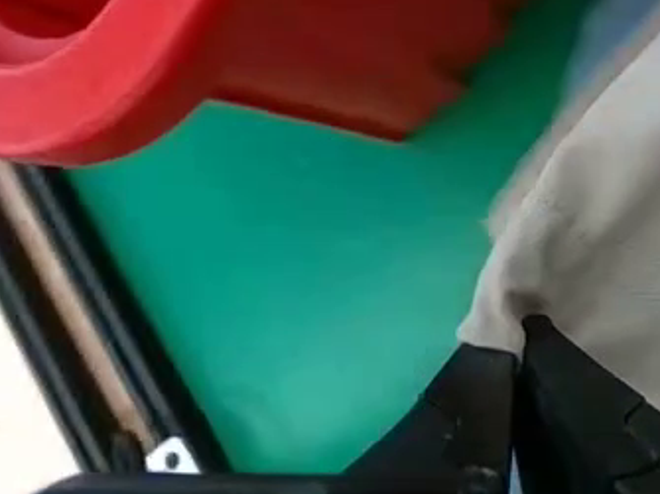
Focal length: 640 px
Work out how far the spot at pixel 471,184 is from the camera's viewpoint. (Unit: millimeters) 291 millimetres.
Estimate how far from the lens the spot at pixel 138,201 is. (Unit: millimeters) 387 millimetres.
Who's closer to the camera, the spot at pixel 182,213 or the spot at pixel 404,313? The spot at pixel 404,313.
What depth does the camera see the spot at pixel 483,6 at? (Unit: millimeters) 237 millimetres.
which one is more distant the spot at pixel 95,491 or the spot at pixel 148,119 The spot at pixel 148,119.
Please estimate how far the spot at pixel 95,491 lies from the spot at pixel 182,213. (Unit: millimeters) 342 millimetres.
